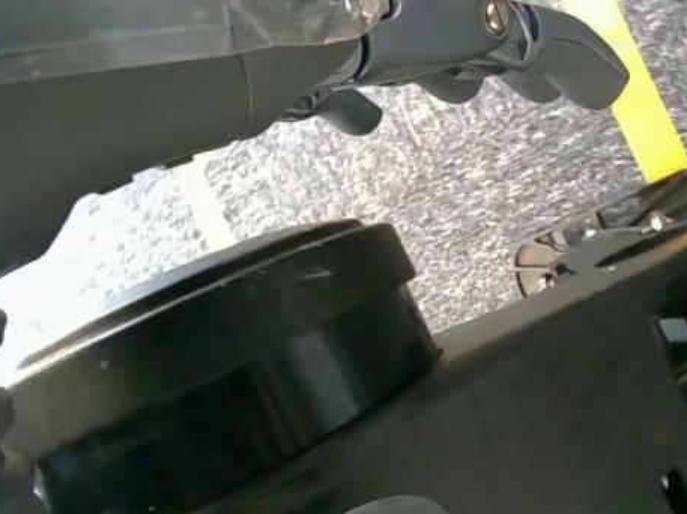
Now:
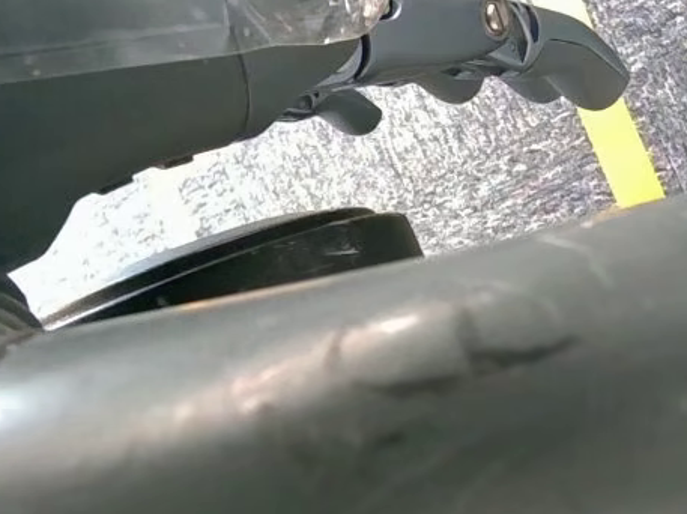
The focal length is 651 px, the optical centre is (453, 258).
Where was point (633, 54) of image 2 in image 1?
[651, 12]
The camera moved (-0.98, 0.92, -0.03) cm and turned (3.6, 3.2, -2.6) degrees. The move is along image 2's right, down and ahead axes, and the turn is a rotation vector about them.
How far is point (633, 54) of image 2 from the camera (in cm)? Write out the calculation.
Same point in image 1: (651, 12)
Lens distortion: small
Without the rotation = (651, 12) rotated by (-3.6, -3.2, 2.6) degrees = (618, 69)
Disparity in x = 618 - 633 = -15 px
Pixels from centre = 618 - 453 = 165 px
Depth = (focal length * move right - pixels from centre * move ahead) / disparity = (651 * (-0.98) - 165 * (-0.03)) / (-15) = (-637.98 - (-4.95)) / (-15) = -633.03 / (-15) = 42.2 cm
